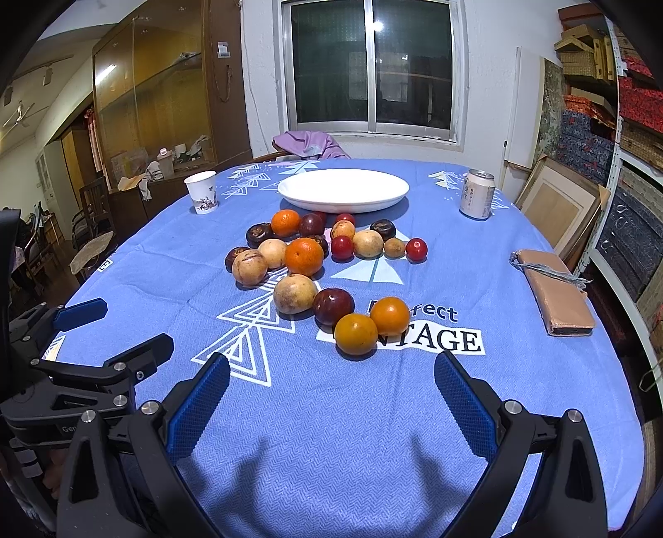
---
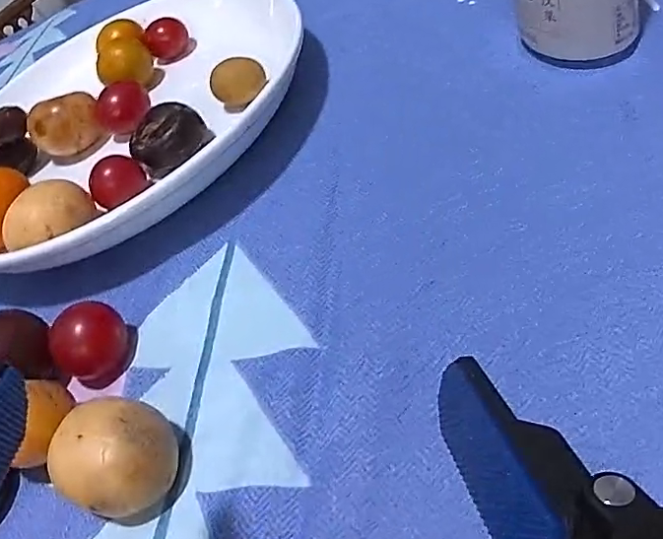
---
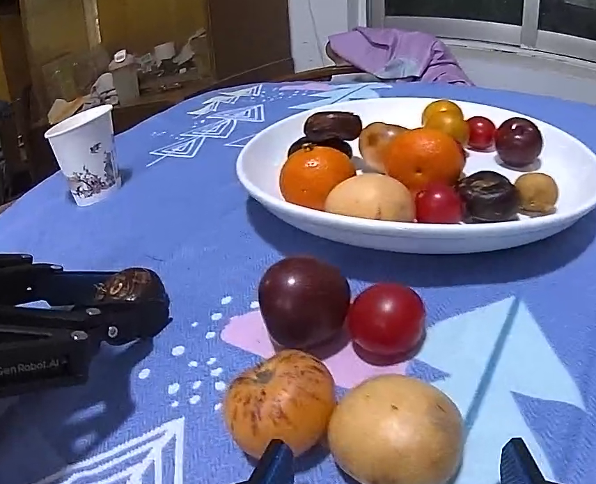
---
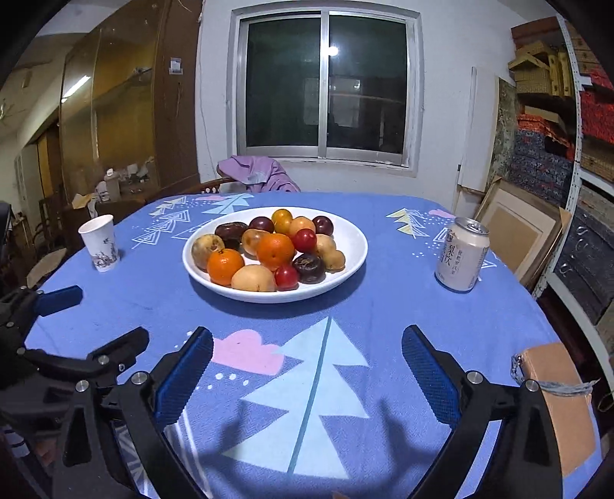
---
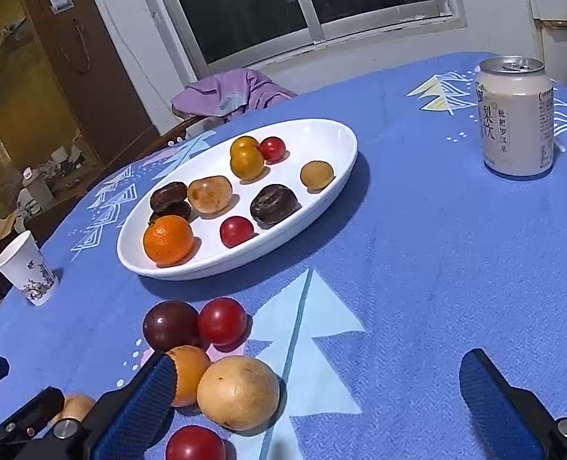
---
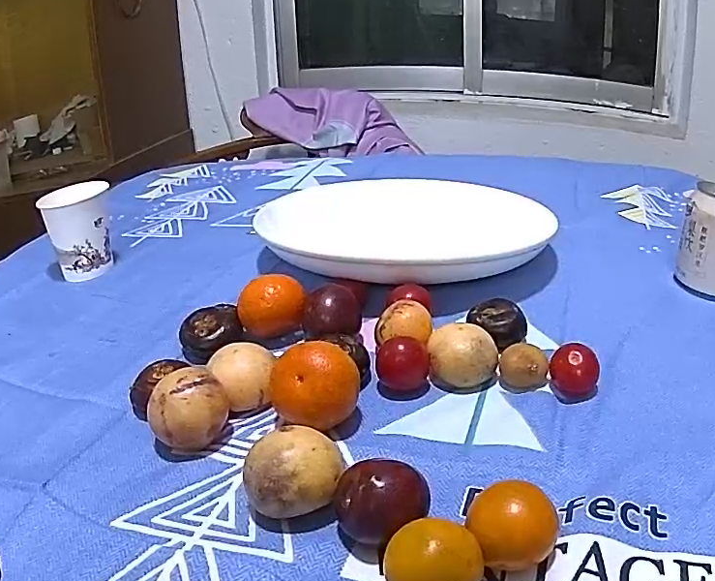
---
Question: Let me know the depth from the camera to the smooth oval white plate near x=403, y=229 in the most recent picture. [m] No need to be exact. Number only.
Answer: 0.56

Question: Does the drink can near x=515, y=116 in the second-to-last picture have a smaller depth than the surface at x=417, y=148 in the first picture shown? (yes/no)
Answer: yes

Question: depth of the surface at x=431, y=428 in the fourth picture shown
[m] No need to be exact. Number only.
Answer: 0.13

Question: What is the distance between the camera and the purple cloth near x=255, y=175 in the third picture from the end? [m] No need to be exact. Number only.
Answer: 1.09

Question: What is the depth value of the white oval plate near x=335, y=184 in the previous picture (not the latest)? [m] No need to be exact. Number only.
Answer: 0.26

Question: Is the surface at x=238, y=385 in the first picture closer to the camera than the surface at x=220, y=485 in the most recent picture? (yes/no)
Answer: yes

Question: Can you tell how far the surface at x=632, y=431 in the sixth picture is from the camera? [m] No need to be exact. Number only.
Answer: 0.30

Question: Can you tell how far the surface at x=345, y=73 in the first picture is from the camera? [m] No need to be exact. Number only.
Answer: 1.23

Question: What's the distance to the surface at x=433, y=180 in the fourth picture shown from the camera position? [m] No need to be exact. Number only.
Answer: 1.26

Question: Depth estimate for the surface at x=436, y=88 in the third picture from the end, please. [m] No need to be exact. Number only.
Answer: 0.95

